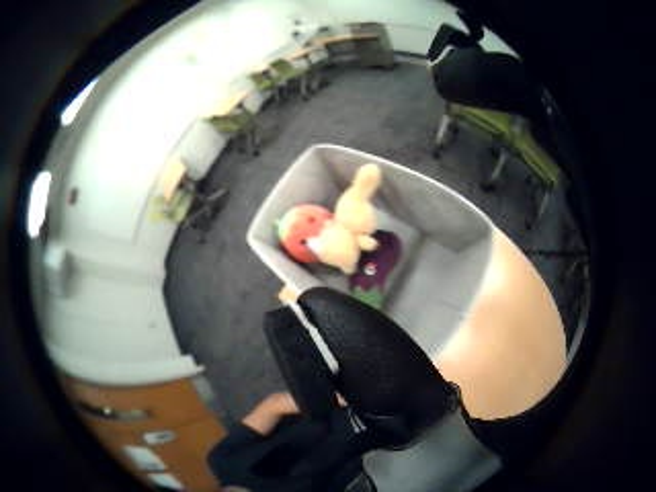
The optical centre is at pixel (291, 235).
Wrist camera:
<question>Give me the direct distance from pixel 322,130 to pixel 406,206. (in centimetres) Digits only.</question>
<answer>169.7</answer>
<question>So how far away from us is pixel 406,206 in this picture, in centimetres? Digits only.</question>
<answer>26.3</answer>
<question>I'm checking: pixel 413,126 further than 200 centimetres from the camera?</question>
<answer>no</answer>
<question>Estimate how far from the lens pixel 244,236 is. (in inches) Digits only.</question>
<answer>65.5</answer>
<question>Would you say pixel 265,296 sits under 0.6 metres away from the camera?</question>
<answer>no</answer>
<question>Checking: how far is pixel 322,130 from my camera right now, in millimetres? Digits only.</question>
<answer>1538</answer>
